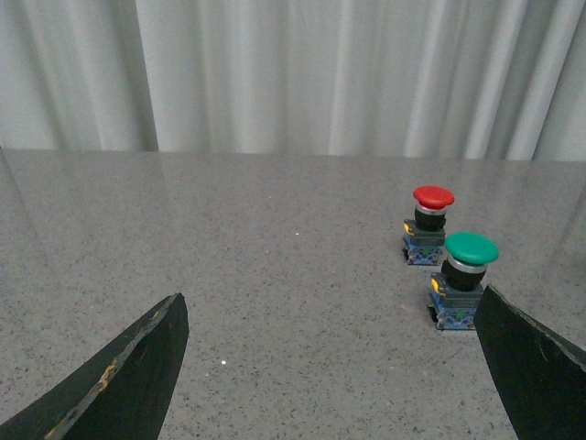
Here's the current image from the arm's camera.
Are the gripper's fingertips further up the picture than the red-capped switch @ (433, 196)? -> No
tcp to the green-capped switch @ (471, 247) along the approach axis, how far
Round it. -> 14 centimetres
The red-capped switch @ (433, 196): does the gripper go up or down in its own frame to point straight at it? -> Down
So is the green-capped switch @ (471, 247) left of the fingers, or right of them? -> Right
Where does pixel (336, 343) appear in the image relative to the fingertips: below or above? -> Below
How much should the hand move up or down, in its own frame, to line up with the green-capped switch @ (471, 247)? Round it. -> Down 8 centimetres
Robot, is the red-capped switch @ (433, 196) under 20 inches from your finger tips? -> Yes
